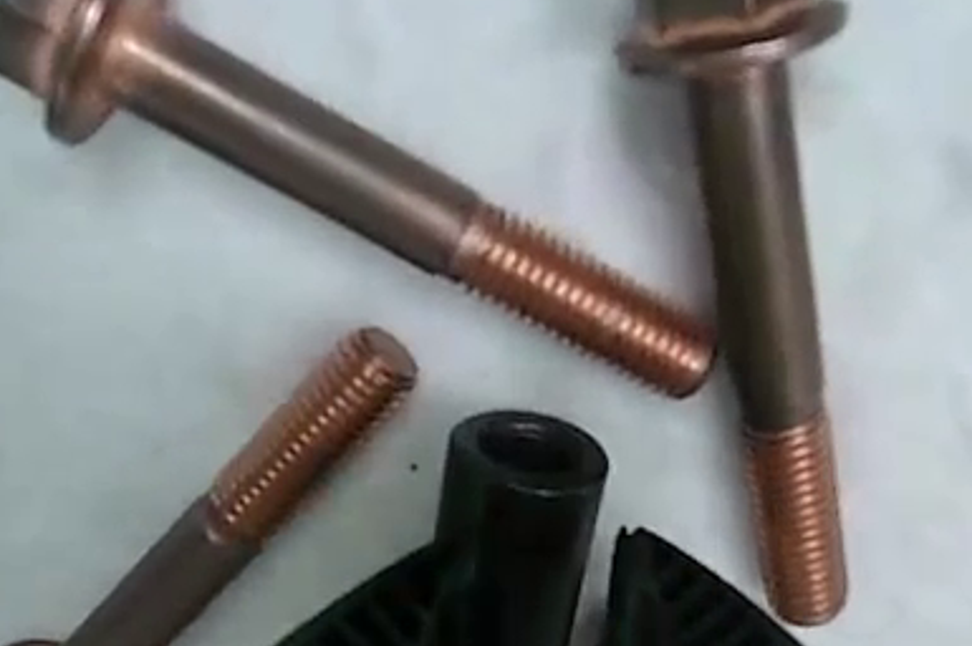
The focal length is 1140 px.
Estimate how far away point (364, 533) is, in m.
0.149
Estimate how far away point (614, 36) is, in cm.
11.9
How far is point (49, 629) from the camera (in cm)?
16.0
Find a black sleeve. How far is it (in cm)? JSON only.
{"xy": [513, 594], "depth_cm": 12.3}
